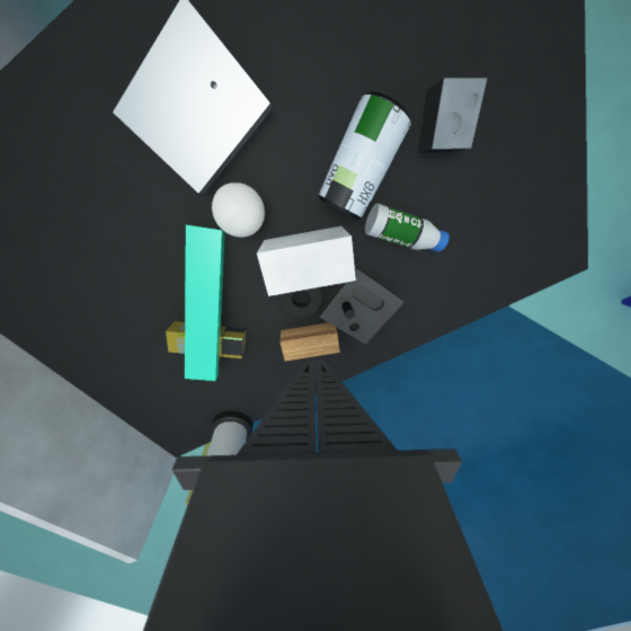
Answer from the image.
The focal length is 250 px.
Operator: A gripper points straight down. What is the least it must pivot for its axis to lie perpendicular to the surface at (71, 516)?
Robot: Approx. 90 deg.
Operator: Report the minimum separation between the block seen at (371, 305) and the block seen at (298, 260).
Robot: Approx. 1.3 cm.
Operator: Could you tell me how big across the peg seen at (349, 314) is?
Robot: Approx. 1.6 cm.
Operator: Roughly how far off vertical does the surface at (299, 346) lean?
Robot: Approx. 90 deg.
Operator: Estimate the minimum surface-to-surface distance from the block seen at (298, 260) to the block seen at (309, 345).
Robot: Approx. 10.4 cm.
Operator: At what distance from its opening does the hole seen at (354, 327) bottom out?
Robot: Approx. 1.5 cm.
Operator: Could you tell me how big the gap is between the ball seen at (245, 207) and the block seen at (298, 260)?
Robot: Approx. 1.8 cm.
